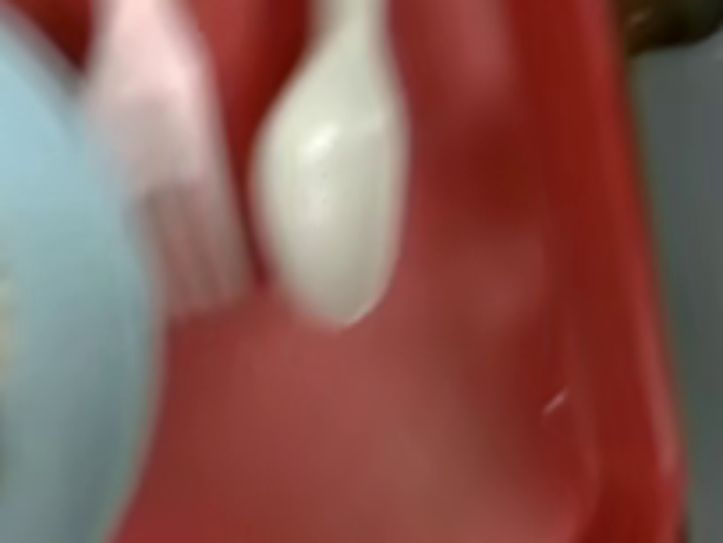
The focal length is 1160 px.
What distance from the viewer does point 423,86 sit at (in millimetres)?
252

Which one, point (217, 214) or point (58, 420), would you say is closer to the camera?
point (58, 420)

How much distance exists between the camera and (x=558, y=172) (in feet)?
0.900

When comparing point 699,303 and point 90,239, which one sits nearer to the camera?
point 90,239

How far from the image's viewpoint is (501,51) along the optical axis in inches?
10.33

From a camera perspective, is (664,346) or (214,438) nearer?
(214,438)

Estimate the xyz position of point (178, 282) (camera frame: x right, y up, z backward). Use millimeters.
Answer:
(-36, -2, -224)

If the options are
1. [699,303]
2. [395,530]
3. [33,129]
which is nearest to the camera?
[33,129]

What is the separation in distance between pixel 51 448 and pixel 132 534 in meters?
0.058

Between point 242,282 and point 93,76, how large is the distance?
0.173 ft

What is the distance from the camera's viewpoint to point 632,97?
291 mm

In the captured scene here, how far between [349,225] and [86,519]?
0.087m

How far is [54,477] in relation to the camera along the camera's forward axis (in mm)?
173

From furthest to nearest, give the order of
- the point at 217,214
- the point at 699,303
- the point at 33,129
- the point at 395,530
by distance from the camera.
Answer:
the point at 699,303 → the point at 395,530 → the point at 217,214 → the point at 33,129

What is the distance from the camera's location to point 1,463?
17.7cm

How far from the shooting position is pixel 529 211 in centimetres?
27.5

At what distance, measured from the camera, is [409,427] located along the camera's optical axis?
265 millimetres

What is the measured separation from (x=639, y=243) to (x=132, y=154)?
12.4cm

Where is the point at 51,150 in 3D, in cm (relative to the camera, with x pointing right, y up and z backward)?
(-4.5, 1.8, -16.5)

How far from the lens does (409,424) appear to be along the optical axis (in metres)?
0.265

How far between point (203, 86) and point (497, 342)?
97 mm

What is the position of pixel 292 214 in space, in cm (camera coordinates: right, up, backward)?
(-1.4, 1.1, -22.5)

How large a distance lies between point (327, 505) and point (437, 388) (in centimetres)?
3.7
